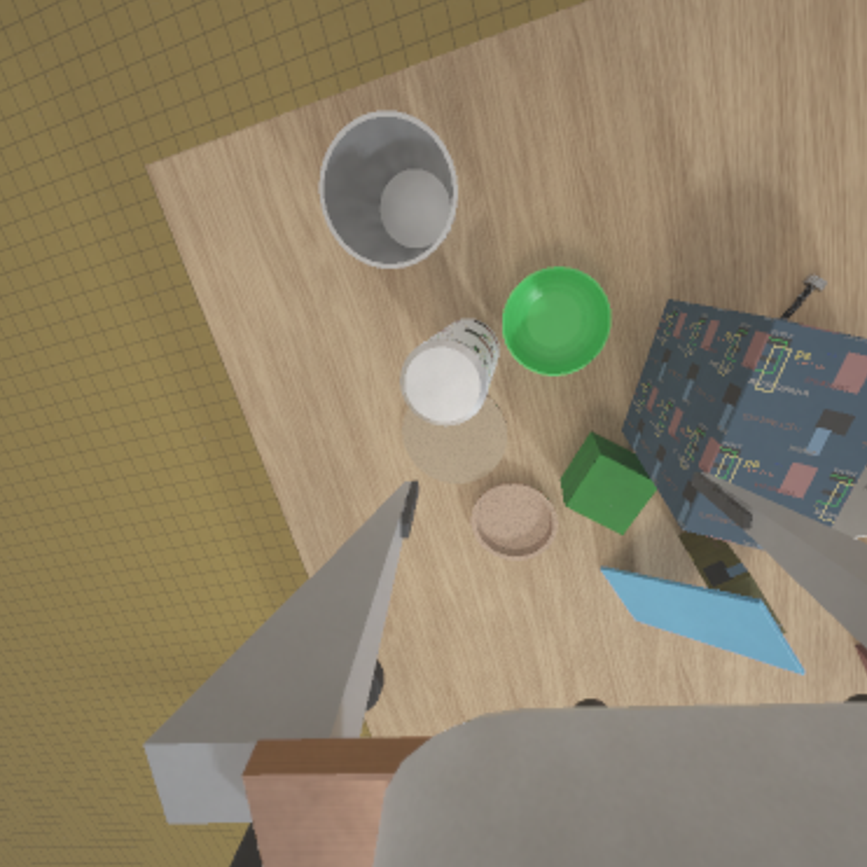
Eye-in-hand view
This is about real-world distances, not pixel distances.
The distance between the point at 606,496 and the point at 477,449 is 11.9 centimetres.
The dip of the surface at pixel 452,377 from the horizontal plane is 0 deg.
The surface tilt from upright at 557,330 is 90 deg.
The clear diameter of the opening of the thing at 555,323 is 7.9 centimetres.
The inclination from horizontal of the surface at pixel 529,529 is 1 deg.
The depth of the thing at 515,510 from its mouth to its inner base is 0.9 centimetres.
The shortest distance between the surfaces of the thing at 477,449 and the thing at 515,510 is 1.2 centimetres.
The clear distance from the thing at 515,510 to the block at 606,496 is 1.8 centimetres.
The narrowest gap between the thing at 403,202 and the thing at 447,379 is 4.7 centimetres.
